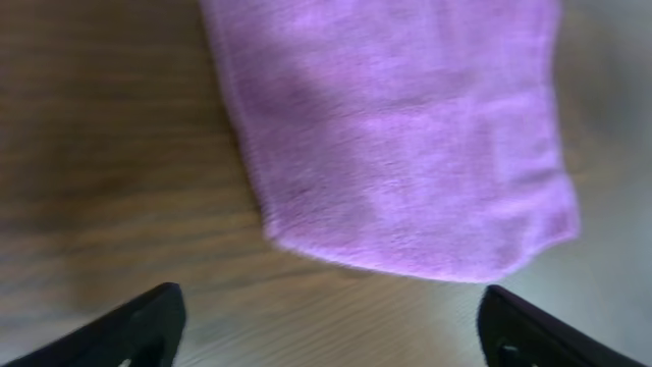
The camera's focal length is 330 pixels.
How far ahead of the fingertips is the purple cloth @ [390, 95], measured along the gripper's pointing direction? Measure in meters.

0.143 meters

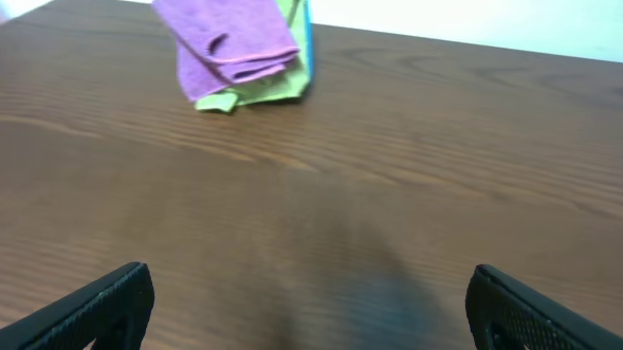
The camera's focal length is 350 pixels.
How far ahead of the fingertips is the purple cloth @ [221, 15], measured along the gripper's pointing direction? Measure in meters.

0.317 meters

